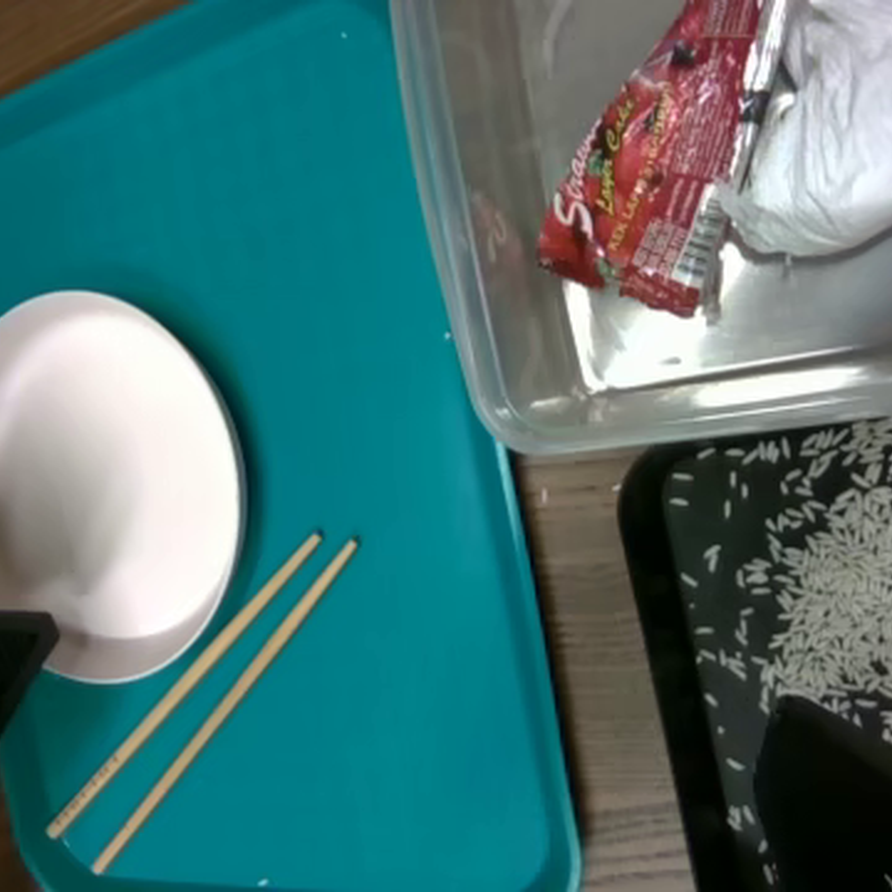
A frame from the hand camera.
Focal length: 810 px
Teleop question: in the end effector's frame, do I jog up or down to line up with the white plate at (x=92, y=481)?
down

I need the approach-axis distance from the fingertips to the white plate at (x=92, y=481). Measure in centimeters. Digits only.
28.7

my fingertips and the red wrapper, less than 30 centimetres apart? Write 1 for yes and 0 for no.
1

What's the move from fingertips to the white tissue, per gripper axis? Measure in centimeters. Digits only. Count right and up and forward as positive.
13.9, 5.4, 16.9

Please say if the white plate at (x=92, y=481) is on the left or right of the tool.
left

